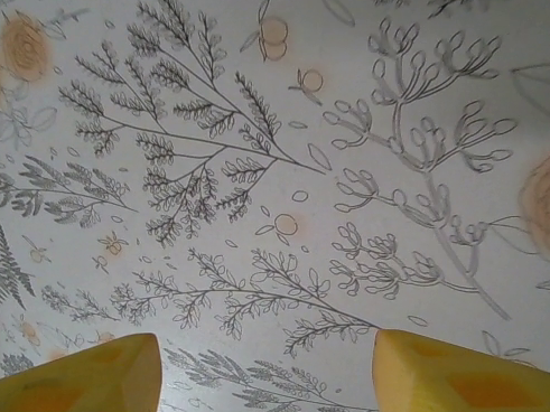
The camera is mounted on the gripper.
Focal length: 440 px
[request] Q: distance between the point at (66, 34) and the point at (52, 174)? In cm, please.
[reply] 7.0 cm
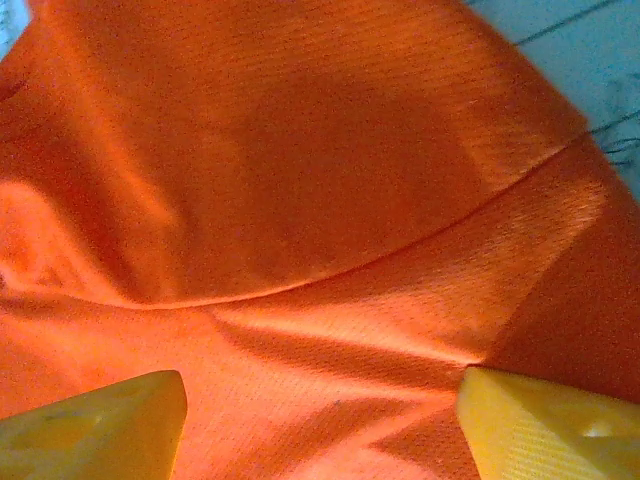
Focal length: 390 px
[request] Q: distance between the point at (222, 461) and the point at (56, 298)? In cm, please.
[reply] 8.3 cm
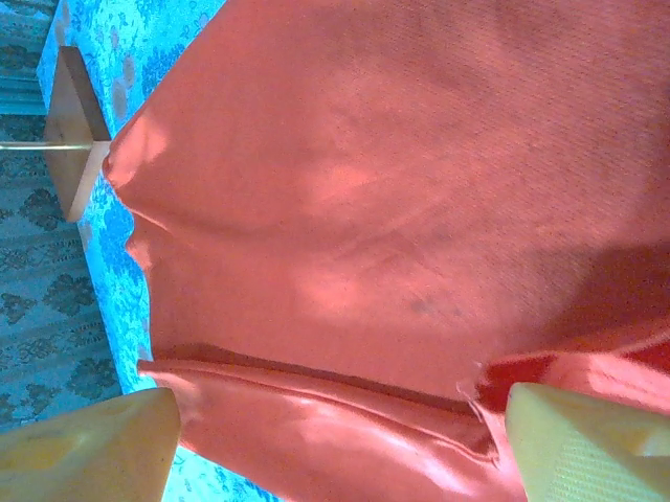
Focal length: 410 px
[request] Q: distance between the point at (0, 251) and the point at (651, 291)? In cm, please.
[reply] 76.9 cm
